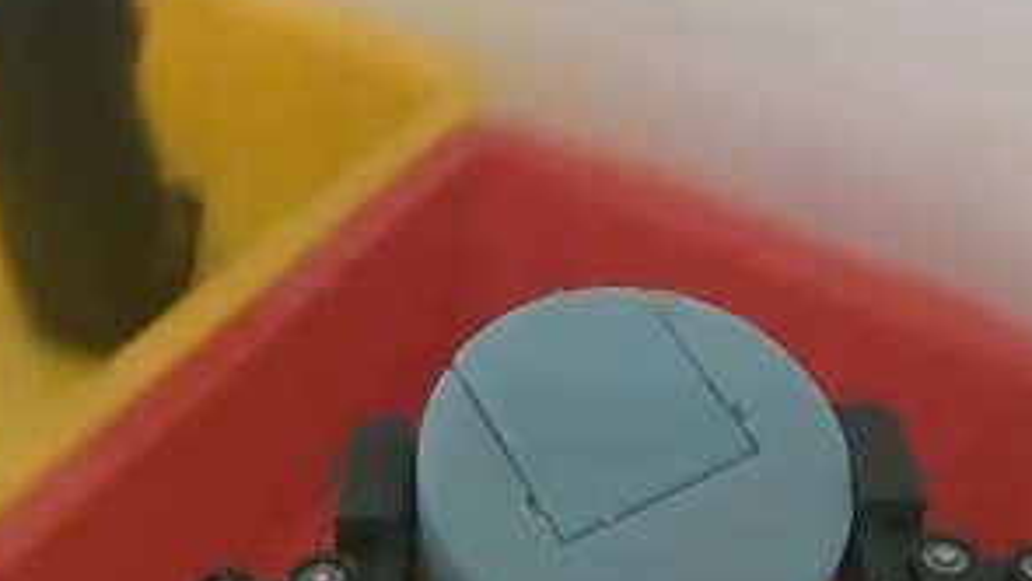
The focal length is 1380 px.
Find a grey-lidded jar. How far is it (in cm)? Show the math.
Location: (631, 530)
Endpoints: (418, 516), (851, 516)
Size in pixels = 851 - 418 = 433 px
Real size ≈ 4.9 cm
Depth = focal length × real size / size in pixels = 1380 × 4.9 / 433 = 15.6 cm
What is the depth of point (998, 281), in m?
0.345
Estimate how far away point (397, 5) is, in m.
0.413
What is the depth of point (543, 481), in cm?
15.7
